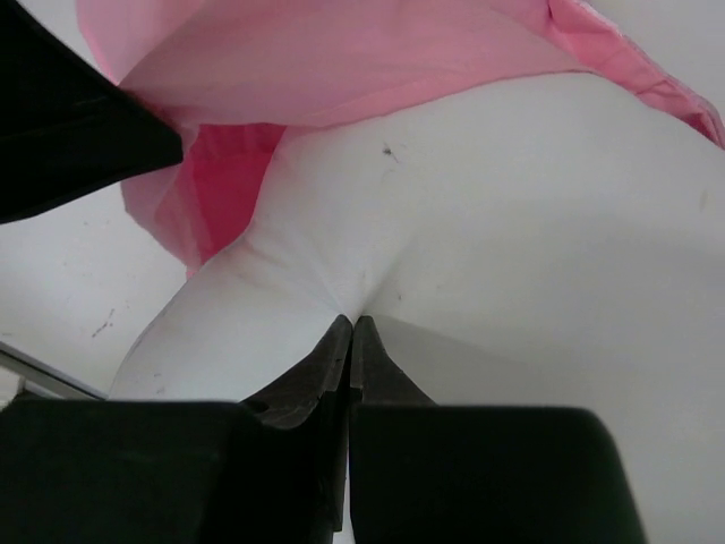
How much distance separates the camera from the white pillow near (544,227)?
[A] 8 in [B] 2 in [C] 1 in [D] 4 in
A
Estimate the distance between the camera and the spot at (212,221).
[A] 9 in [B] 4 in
A
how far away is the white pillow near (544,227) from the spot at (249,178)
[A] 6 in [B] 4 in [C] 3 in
A
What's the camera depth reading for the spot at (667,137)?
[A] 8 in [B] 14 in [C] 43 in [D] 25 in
A
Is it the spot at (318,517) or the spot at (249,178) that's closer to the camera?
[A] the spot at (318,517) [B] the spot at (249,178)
A
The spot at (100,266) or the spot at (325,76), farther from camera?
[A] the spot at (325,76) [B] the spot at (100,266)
B
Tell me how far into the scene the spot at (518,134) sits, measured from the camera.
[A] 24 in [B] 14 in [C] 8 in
C
